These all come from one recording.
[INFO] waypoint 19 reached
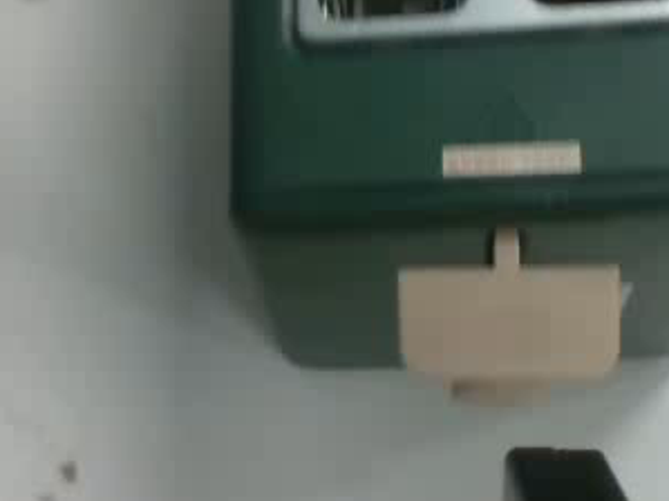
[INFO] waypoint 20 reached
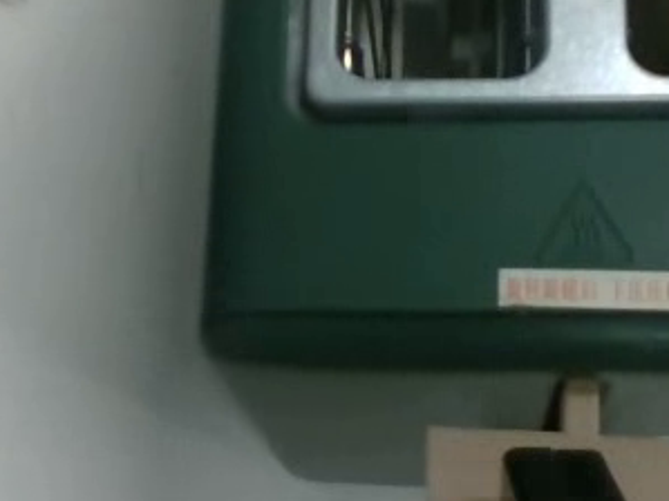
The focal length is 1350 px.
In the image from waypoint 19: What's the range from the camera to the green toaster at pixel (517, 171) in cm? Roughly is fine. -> around 29 cm
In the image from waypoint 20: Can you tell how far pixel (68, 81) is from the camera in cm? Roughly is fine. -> around 41 cm
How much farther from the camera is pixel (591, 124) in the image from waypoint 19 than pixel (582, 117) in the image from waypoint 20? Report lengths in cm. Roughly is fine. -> 8 cm
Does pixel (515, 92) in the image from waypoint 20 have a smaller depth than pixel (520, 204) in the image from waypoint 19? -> yes
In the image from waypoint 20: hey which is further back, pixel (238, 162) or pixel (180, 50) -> pixel (180, 50)
